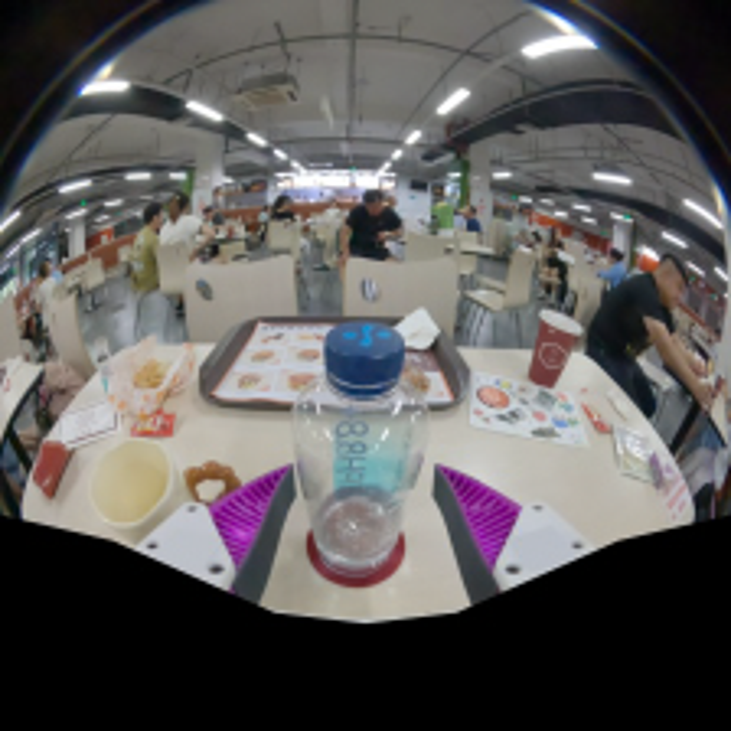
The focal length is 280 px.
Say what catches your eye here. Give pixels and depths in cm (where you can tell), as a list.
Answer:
- printed mat (523,409): 39.9 cm
- pale table (491,458): 31.6 cm
- round red coaster (360,579): 19.0 cm
- small snack dish (213,481)
- red cup (553,347): 40.7 cm
- blue cap (363,354)

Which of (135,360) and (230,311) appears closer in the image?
(135,360)

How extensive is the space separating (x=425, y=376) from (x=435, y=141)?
307.86 inches

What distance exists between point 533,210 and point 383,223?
639.1cm

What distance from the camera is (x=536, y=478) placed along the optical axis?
0.932ft

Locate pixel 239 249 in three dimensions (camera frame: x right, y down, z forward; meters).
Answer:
(-1.596, -1.431, 3.114)

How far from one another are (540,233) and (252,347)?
6581 mm

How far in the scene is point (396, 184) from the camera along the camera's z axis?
251.52 inches

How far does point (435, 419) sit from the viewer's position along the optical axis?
0.378m

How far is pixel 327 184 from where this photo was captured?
6.276m

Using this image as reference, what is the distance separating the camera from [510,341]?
7.935ft

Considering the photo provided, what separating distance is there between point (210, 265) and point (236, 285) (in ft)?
0.344

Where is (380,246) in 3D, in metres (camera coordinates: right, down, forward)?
(0.117, -1.075, 2.458)

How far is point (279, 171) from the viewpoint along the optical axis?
589.4 centimetres

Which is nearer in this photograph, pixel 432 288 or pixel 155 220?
pixel 432 288

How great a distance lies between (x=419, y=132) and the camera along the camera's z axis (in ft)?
14.051

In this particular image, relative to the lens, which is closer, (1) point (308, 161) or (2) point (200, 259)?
(2) point (200, 259)

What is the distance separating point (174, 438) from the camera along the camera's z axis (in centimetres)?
30.5
